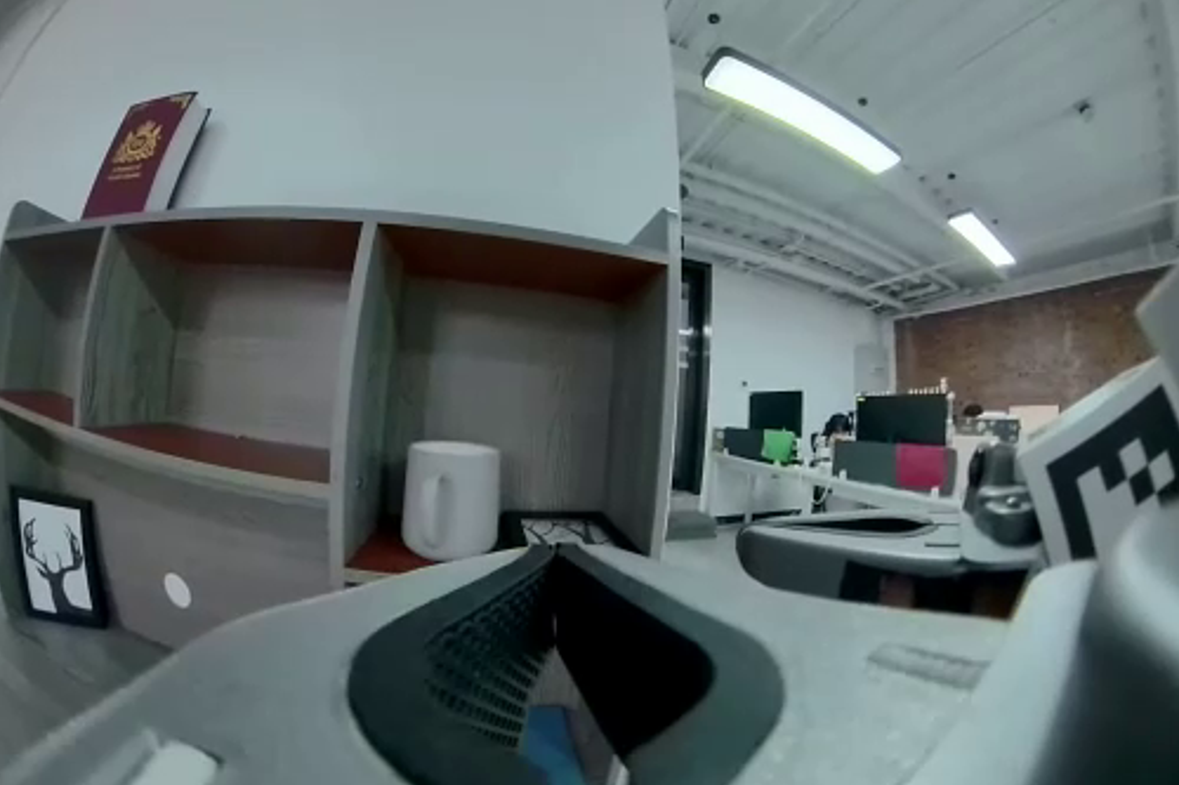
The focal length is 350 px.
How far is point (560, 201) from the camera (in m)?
0.413
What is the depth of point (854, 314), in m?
3.831
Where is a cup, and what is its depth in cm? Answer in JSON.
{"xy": [451, 496], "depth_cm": 26.6}
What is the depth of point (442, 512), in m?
0.262
